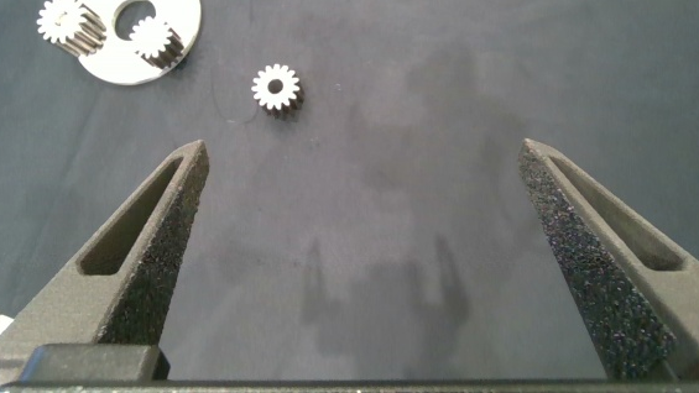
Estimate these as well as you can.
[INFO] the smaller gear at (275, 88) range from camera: 14 in.
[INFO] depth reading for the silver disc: 16 in.
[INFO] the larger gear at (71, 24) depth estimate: 15 in.
